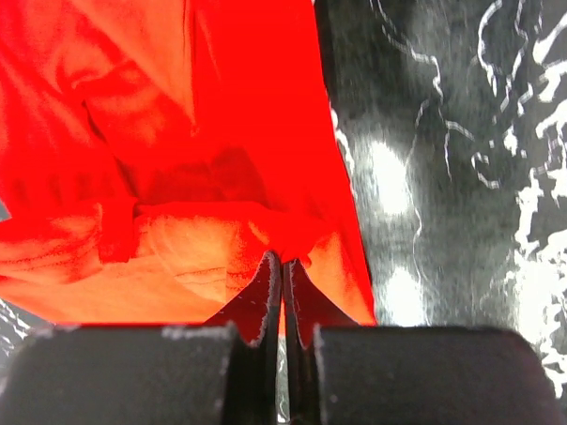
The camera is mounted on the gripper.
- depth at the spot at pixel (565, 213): 204 mm
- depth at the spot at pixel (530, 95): 176 mm
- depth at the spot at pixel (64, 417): 29 mm
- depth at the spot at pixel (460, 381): 31 mm
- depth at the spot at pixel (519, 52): 167 mm
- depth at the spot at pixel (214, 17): 173 mm
